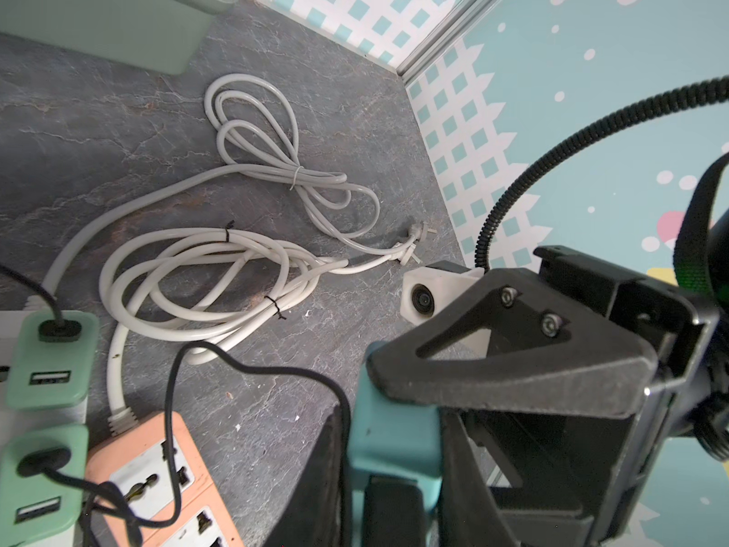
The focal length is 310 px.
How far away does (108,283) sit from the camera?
225mm

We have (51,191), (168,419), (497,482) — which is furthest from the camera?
(497,482)

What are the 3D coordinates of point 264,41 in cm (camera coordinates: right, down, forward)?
(-13.0, -28.5, 40.6)

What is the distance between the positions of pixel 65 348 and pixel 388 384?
161mm

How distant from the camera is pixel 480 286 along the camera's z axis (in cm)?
12.3

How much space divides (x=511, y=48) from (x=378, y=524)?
70.1 centimetres

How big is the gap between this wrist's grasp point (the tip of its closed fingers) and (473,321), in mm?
50

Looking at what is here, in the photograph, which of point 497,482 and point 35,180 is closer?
point 35,180

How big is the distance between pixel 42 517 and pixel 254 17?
1.606 ft

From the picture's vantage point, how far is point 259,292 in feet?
1.004

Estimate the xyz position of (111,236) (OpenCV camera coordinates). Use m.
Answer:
(-0.188, -0.026, 0.245)

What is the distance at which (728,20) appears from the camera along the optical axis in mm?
345

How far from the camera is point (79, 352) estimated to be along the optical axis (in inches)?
6.22

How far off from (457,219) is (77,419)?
0.637 m

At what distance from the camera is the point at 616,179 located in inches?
17.77

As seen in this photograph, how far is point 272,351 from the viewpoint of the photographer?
0.979 feet

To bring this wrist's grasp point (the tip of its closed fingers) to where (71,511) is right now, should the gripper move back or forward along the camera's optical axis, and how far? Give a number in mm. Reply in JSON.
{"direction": "forward", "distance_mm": 48}

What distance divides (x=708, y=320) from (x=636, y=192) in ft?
1.616

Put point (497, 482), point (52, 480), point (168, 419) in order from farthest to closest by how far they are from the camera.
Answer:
point (497, 482), point (168, 419), point (52, 480)

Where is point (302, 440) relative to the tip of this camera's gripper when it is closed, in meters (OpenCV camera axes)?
(-0.064, 0.096, 0.196)

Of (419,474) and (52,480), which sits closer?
(419,474)

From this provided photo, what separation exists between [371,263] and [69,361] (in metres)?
0.282

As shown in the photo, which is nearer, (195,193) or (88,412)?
(88,412)

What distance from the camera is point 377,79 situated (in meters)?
0.580

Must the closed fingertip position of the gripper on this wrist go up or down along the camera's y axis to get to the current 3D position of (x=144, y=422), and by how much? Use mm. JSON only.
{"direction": "down", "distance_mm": 38}

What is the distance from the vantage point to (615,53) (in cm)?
43.0

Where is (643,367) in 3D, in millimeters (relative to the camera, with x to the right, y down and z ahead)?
(76, 24, 77)
